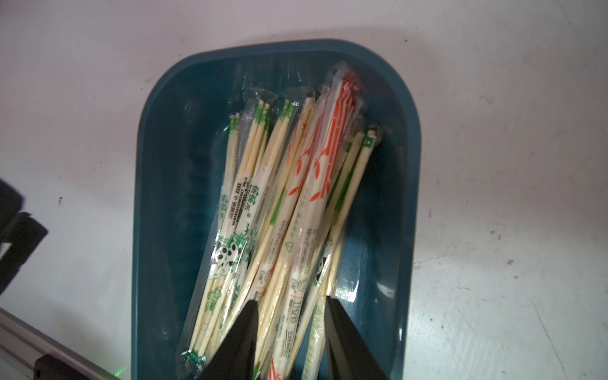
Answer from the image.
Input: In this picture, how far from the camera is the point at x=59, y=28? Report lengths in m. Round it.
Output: It's roughly 0.25 m from the lens.
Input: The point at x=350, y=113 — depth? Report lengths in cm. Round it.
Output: It's roughly 13 cm from the lens.
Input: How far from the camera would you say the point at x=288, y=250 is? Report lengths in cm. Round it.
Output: I'd estimate 16 cm.
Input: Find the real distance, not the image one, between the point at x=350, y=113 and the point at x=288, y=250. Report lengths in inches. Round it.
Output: Somewhere around 4 in.
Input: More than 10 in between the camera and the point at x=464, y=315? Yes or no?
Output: no
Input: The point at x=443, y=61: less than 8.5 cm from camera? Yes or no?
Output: no
